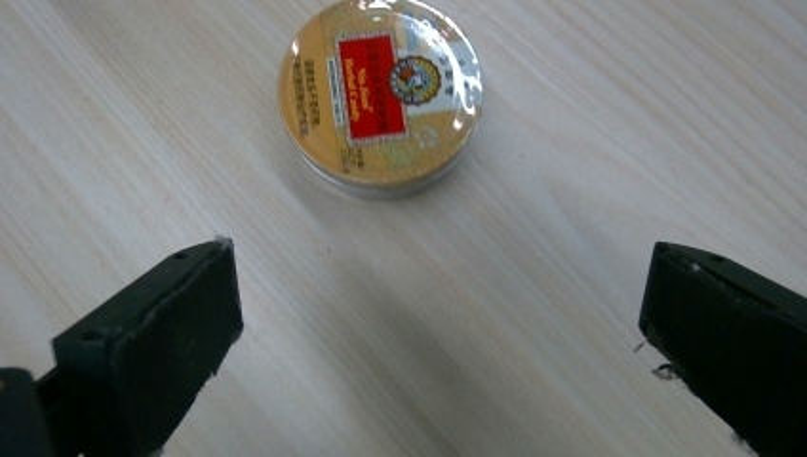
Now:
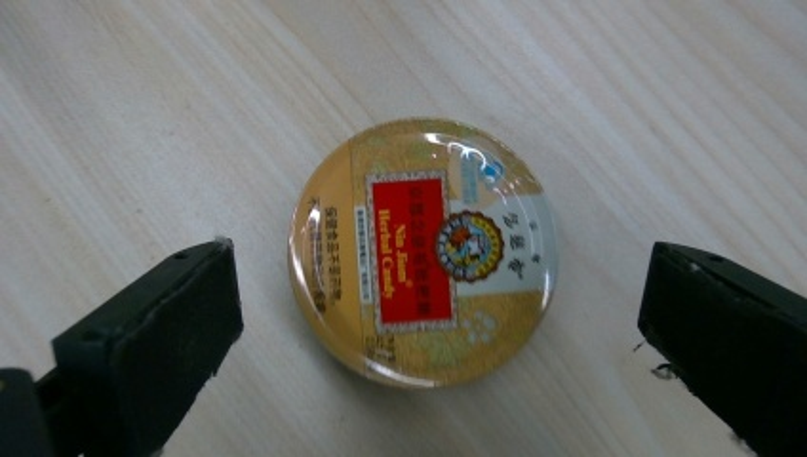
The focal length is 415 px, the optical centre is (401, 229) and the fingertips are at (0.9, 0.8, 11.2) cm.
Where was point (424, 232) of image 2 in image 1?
[380, 72]
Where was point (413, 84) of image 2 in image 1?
out of view
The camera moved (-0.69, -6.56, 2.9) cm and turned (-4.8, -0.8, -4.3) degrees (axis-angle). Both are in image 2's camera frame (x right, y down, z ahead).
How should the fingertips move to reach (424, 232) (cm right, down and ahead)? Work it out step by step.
Match in image 1: (380, 72)
Lens distortion: small
Corrected for the turn = (380, 72) rotated by (4.8, 0.8, 4.3) degrees = (399, 30)
Parallax in y = 30 − 232 = -202 px
Pixels from centre = 30 − 229 = -199 px
Depth = (focal length × move down − pixels from centre × move ahead) / parallax = (415 × (-6.56) − (-199) × 2.9) / (-202) = (-2722.4 − (-577.1)) / (-202) = -2145.3 / (-202) = 10.6 cm
Right of the camera = (x − centre x) × depth / focal length = (424 − 401) × 10.6 / 415 = 0.6 cm
Down from the camera = (y − centre y) × depth / focal length = (232 − 229) × 10.6 / 415 = 0.1 cm
From the fingertips = (right, down, depth) − fingertips = (0.6, 0.1, 10.6) − (0.9, 0.8, 11.2) = (-0.3, -0.7, -0.6) cm
Would closing now pinch that exact spot? yes
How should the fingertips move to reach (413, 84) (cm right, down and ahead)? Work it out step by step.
Match in image 1: out of view, so can't triangulate
Estimated depth ≈ 13.0 cm
Right of the camera = (x − centre x) × depth / focal length = (413 − 401) × 13.0 / 415 = 0.4 cm
Down from the camera = (y − centre y) × depth / focal length = (84 − 229) × 13.0 / 415 = -4.5 cm
From the fingertips = (right, down, depth) − fingertips = (0.4, -4.5, 13.0) − (0.9, 0.8, 11.2) = (-0.5, -5.3, 1.8) cm
Would closing now pinch that exact spot? no
